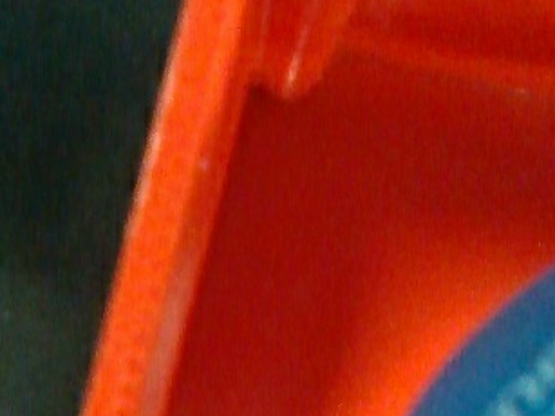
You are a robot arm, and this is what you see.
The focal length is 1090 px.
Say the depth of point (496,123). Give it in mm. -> 149 millimetres
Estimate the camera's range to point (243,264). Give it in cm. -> 14.7 centimetres
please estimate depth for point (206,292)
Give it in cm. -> 14.7 centimetres
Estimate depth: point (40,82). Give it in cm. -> 14.8 centimetres
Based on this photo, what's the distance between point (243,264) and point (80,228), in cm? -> 2.3 centimetres
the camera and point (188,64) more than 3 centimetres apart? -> Yes
